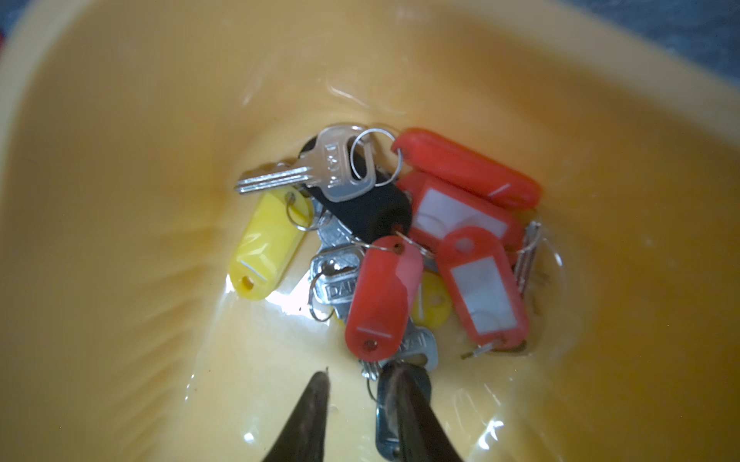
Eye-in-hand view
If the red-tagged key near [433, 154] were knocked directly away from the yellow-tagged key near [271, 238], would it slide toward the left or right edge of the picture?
right
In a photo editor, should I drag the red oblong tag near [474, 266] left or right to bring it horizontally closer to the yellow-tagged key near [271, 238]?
left
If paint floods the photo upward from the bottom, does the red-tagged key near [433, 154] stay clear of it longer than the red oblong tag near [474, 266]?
yes
